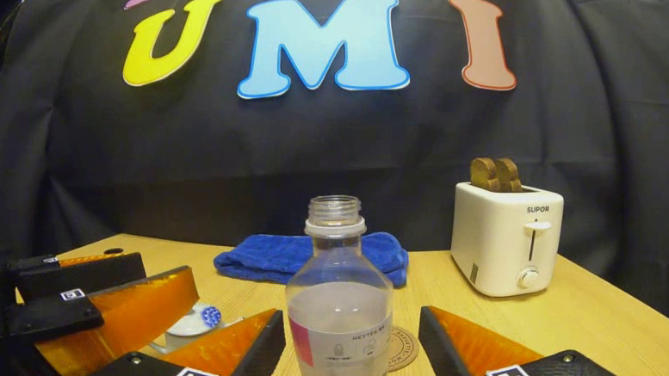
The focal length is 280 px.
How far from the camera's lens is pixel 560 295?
0.243m

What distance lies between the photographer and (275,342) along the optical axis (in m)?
0.117

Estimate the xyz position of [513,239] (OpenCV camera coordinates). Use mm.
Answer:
(210, 68, 267)

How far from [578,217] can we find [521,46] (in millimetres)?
471

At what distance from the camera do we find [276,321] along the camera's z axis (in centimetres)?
12.6

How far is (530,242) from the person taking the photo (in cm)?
25.9

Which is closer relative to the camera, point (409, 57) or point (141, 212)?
point (409, 57)

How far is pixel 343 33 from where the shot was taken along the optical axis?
0.480 m

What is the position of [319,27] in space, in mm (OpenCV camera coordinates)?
(-36, -382, 483)

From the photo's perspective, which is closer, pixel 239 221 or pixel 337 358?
pixel 337 358

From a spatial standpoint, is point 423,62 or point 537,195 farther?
point 423,62

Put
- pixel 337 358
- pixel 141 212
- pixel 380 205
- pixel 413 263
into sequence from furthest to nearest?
1. pixel 141 212
2. pixel 380 205
3. pixel 413 263
4. pixel 337 358

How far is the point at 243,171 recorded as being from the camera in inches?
20.48

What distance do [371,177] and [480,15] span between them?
52.6 centimetres

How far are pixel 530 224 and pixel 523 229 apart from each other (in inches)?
0.47

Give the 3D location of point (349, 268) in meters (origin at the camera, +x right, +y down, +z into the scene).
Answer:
(0.006, 0.040, 0.114)

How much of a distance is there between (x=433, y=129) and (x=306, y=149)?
0.243 metres

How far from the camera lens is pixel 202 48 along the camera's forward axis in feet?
1.645

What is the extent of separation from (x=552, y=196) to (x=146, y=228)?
0.834m

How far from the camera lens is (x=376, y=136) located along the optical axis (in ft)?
1.606

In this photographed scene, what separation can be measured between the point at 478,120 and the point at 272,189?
434mm

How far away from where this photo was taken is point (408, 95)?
0.478 metres

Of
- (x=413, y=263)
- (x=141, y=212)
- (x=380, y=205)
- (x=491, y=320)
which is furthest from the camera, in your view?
(x=141, y=212)
